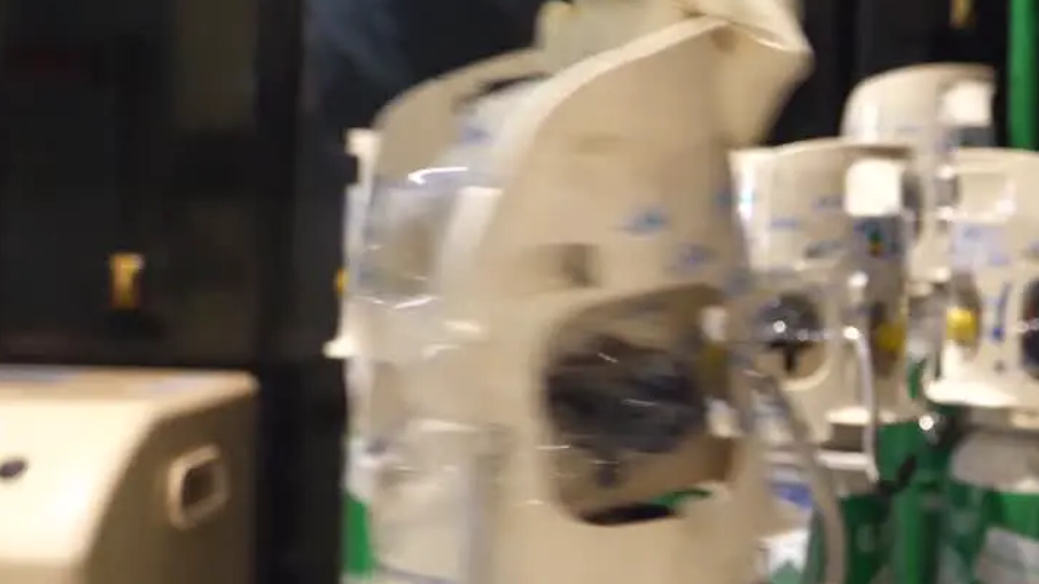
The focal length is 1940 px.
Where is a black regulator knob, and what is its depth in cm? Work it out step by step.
Position in the image: (624, 401)
Endpoints: (548, 394), (707, 409)
Apparent size = sqrt((707 - 548)**2 + (409 - 394)**2) = 160 px
Actual size ~ 5.7 cm
Depth = focal length * actual size / apparent size = 1940 * 5.7 / 160 = 69.1 cm
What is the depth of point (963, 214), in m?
0.93
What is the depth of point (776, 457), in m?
0.73
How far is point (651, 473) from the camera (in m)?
0.70
